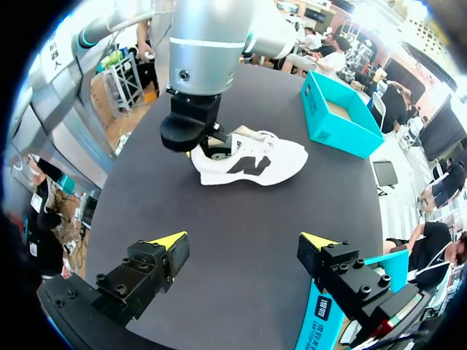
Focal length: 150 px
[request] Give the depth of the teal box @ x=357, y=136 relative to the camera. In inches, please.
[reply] 16.8 inches
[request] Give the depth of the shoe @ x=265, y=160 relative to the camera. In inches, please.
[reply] 13.5 inches
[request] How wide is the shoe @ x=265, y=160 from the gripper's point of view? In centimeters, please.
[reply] 12.0 centimeters
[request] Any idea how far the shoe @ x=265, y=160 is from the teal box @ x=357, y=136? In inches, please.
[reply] 15.2 inches
